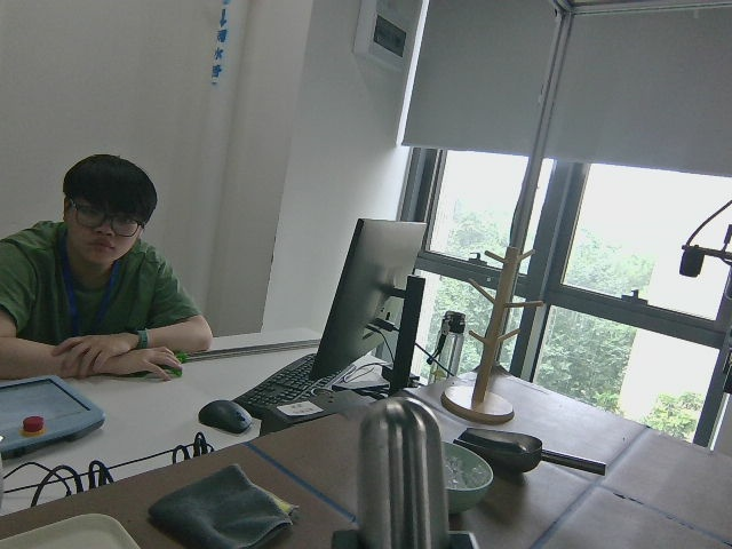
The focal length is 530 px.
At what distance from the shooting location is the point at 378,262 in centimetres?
110.5

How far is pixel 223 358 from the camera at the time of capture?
141.8 cm

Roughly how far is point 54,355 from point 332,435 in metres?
0.65

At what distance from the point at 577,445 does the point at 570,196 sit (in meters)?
1.95

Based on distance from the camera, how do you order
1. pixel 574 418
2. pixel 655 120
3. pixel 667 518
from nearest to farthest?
pixel 667 518, pixel 574 418, pixel 655 120

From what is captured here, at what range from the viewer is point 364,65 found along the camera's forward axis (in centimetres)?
262.1

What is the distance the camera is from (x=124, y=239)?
4.168ft

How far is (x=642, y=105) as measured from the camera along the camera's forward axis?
2.26 meters

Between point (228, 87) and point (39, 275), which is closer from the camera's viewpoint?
point (39, 275)

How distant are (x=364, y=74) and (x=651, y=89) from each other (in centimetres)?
129.4

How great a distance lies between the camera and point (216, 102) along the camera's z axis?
8.225 ft

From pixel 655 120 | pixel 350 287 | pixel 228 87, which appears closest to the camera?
pixel 350 287

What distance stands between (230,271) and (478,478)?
2.06 metres

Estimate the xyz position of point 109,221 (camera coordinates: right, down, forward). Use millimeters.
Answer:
(-591, -129, 1221)

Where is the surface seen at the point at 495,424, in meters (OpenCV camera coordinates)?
(0.251, 0.286, 1.034)

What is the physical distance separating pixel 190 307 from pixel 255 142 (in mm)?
1232

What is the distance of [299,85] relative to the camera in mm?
2309

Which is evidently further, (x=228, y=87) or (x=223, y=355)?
(x=228, y=87)

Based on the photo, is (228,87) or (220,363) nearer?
(220,363)

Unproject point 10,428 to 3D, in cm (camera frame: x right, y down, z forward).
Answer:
(-57.3, 24.3, 85.2)

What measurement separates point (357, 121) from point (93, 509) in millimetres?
2346

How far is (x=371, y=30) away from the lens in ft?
8.42

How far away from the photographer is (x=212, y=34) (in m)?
2.54
